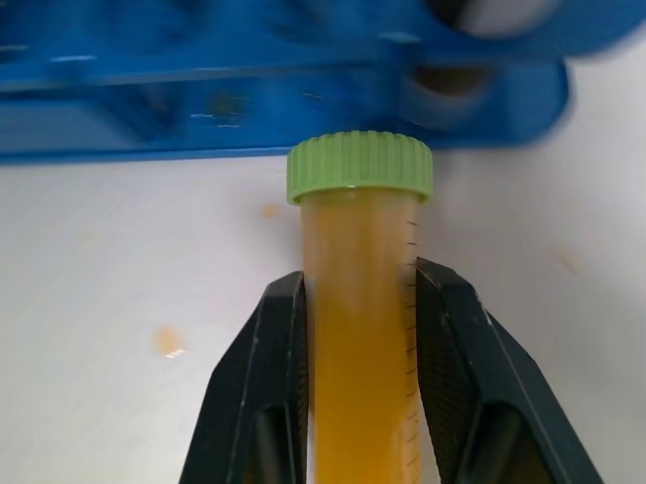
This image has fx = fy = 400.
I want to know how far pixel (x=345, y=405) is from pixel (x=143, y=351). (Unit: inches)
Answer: About 3.0 inches apart.
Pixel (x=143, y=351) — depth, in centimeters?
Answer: Around 12.8 centimeters.
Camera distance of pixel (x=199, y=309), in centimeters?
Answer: It's 12.9 centimeters away.
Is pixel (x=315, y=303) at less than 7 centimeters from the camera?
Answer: no
